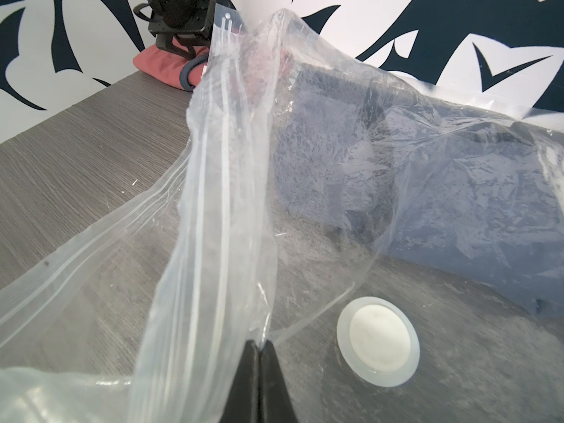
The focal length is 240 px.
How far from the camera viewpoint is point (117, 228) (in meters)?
0.25

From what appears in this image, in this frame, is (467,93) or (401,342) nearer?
(401,342)

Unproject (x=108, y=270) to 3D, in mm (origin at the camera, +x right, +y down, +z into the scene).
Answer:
(-166, 52, 218)

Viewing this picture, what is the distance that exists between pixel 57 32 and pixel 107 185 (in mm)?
321

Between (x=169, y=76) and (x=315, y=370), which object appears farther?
(x=169, y=76)

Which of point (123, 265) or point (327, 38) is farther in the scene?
point (327, 38)

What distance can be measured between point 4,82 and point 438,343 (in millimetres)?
651

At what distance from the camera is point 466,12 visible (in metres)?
0.34

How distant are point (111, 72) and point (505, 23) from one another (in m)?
0.65

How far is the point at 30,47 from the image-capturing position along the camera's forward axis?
36.8cm

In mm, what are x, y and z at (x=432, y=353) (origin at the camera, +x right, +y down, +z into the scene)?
(108, 95, 180)

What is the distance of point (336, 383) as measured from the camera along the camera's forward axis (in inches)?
6.65

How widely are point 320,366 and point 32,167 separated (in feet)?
1.40

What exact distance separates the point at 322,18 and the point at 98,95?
418mm

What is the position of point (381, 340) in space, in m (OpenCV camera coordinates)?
(0.072, 0.088, 0.180)

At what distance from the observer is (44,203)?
0.885ft

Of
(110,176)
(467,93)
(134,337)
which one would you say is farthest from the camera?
(467,93)

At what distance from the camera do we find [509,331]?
18.8 centimetres

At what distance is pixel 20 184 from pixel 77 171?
0.07 meters

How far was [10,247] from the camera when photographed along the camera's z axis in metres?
0.23

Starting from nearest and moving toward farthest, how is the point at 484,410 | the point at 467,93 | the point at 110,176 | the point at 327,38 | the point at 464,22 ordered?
the point at 484,410
the point at 110,176
the point at 464,22
the point at 467,93
the point at 327,38

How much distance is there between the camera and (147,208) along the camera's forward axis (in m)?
0.26

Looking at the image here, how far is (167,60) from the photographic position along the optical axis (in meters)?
0.42
